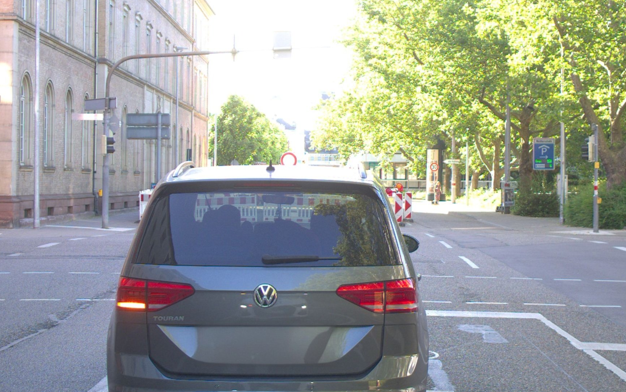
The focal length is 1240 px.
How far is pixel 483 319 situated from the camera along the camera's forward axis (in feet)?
45.7

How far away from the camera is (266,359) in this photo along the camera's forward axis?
6088mm

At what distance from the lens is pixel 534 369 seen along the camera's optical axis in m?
10.3

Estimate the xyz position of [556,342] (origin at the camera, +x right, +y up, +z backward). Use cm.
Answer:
(238, -142, -1210)

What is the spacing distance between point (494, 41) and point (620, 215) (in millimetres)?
16350

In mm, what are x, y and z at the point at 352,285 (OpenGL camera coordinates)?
(197, -440, -6185)

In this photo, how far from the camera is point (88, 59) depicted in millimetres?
44397

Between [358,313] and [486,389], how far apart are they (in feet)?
11.5

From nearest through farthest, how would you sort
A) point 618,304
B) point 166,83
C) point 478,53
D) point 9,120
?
1. point 618,304
2. point 9,120
3. point 478,53
4. point 166,83

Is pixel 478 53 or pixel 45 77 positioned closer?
pixel 45 77

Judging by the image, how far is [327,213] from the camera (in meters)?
6.34

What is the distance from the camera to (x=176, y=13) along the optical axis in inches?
2532

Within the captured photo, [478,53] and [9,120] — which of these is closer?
[9,120]

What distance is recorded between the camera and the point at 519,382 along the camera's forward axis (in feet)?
31.9

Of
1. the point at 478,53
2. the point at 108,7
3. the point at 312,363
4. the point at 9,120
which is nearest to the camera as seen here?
the point at 312,363

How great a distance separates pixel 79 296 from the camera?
52.7ft

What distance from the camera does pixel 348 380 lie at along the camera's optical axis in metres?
6.13

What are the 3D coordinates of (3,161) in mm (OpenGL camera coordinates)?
(-8803, 965, -35417)

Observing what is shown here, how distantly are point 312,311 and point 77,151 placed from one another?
124 ft

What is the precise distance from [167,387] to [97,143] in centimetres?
4151

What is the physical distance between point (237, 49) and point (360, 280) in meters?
33.0

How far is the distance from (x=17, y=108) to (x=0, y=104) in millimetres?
521

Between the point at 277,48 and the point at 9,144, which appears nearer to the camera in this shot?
the point at 9,144
